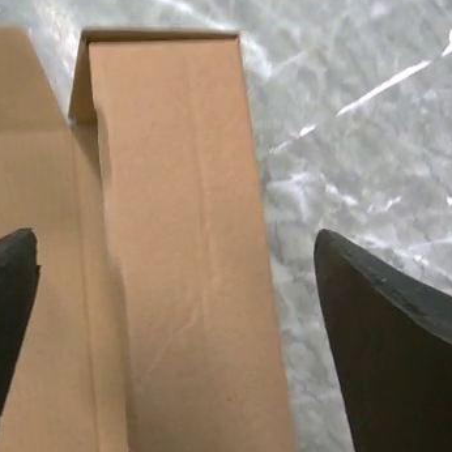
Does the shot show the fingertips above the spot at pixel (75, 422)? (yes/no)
yes

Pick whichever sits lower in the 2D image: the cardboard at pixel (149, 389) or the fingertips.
the cardboard at pixel (149, 389)

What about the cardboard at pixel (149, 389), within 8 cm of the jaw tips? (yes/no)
yes

